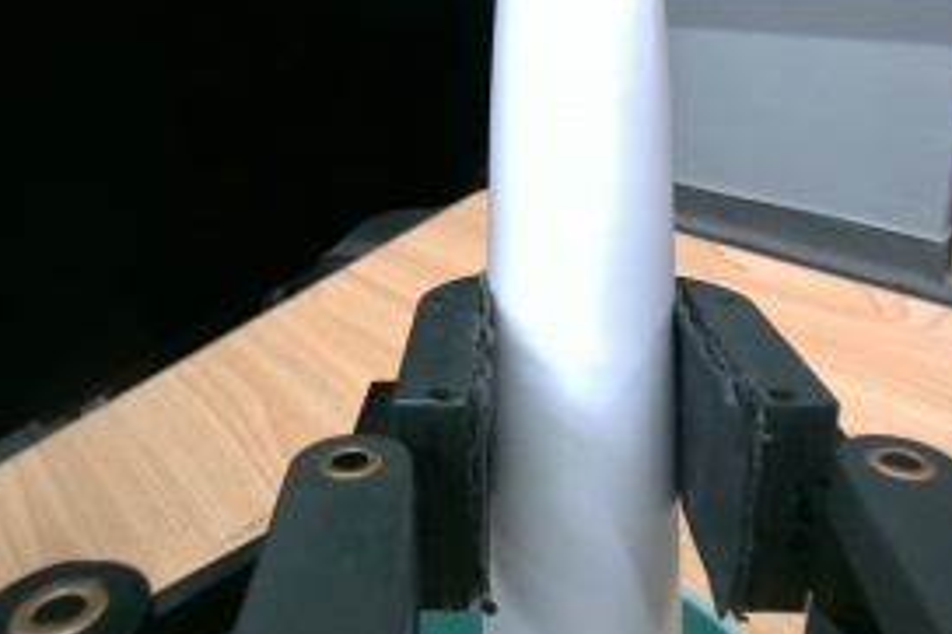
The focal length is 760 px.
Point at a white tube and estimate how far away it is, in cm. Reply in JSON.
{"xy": [582, 628], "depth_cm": 9.0}
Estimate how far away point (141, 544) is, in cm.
31.2
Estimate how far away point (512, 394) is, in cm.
9.5
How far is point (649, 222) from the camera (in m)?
0.097
